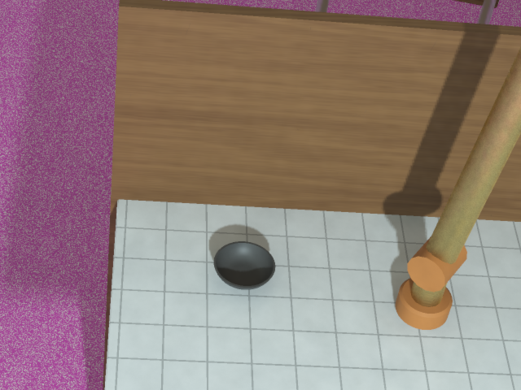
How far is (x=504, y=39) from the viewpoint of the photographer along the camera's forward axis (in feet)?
5.311

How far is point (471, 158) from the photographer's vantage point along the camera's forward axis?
58.56 inches

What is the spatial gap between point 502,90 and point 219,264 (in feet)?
1.678

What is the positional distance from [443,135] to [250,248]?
321 millimetres

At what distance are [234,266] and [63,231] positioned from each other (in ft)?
4.227

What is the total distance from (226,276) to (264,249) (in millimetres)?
68

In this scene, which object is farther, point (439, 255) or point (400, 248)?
point (400, 248)

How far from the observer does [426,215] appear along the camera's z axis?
185.5 centimetres

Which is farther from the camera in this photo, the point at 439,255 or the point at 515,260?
the point at 515,260

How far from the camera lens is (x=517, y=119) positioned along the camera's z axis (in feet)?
4.635

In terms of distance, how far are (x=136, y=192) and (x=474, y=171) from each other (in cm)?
54.4

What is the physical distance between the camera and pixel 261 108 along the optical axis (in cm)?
169.0

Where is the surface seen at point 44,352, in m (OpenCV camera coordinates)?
(-0.479, 0.349, 2.680)

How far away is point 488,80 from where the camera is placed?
5.475 ft

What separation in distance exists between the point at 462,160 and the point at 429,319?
0.253m

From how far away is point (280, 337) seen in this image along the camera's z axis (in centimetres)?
165.5

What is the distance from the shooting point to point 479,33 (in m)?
1.611

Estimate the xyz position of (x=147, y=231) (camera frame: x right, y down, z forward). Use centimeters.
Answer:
(-16.5, 5.3, 176.7)

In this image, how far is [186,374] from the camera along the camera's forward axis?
159.2 centimetres

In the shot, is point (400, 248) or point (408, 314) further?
point (400, 248)

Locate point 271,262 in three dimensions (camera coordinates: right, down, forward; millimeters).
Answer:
(16, 97, 1722)
